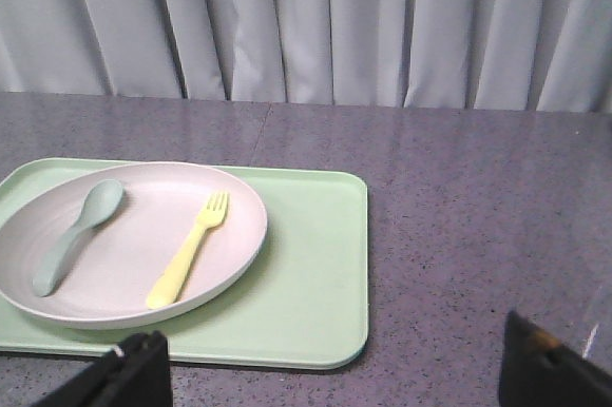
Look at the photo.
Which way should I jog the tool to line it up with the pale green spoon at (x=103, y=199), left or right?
Left, no doubt.
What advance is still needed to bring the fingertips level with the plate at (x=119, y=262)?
31.1 cm.
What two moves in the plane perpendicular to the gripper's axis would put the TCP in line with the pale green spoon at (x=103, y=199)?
You'd move 21.5 cm left and 8.4 cm down.
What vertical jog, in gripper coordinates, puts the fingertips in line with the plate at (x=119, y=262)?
You'd move 11.8 cm down.
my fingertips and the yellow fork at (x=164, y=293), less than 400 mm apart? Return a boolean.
true
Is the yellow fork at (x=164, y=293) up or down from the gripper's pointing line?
Move the gripper down.
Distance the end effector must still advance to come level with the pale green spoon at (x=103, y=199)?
37.9 cm forward.
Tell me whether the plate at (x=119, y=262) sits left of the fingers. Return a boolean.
true
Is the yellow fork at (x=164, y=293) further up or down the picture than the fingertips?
The yellow fork at (x=164, y=293) is further up in the picture.
